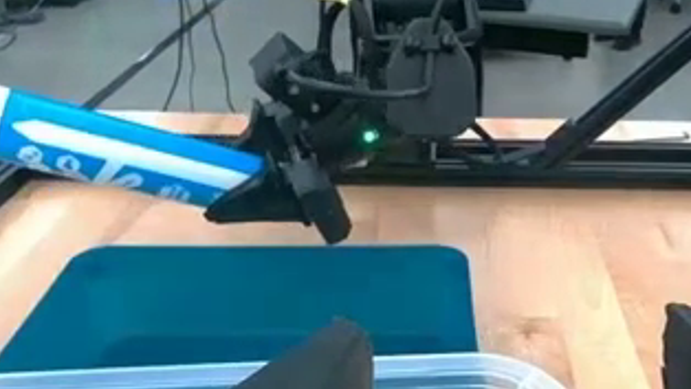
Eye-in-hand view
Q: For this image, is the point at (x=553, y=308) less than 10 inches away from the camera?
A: no
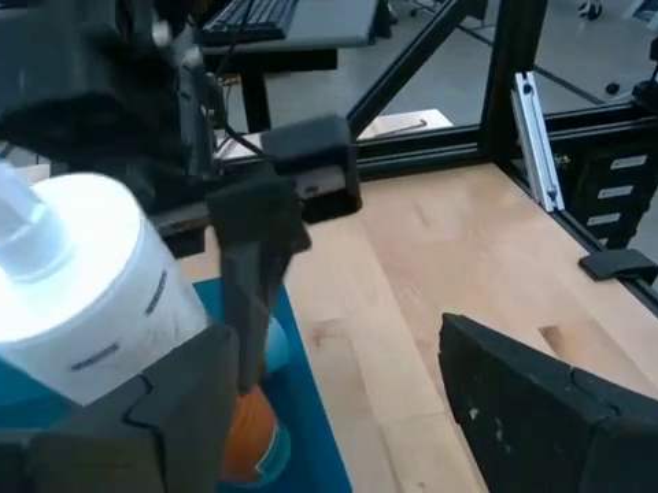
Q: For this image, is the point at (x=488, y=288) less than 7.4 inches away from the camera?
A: no
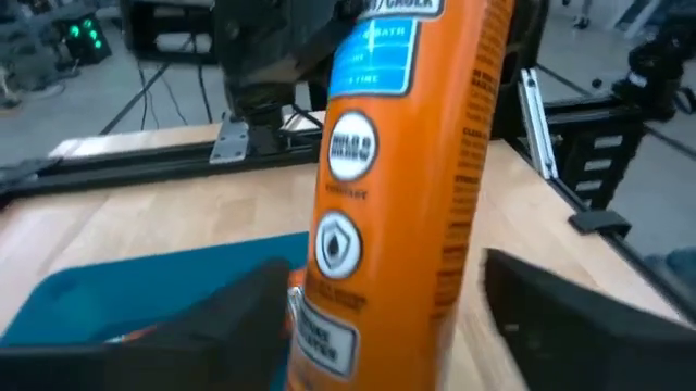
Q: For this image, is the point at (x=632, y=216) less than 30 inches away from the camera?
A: no
